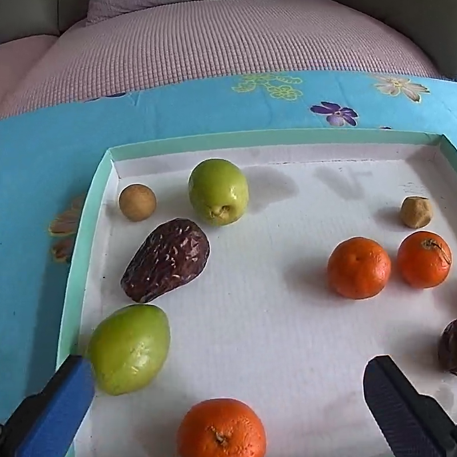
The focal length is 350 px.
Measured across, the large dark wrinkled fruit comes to 3.4 cm.
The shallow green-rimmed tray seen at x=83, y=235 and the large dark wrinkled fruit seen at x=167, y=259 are 6.2 cm apart.
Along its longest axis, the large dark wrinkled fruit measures 5.6 cm.
